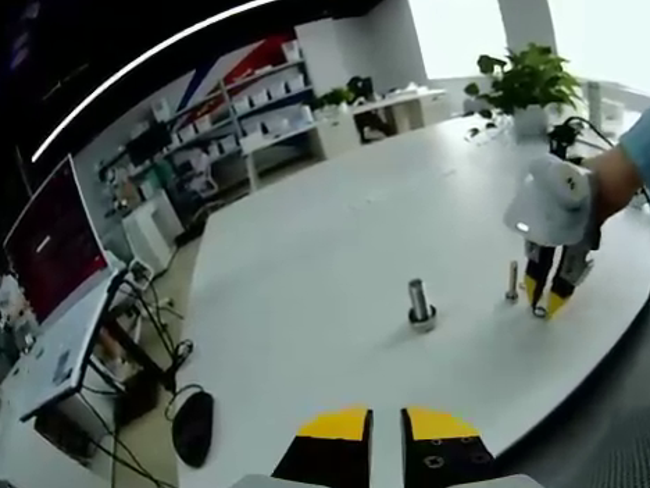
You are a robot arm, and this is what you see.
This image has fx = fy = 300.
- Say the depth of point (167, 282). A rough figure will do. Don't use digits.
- Two hundred ninety-seven centimetres.
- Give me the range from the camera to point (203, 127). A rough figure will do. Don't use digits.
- Four hundred eighty-six centimetres.
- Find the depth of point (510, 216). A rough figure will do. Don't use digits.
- Twenty-two centimetres.
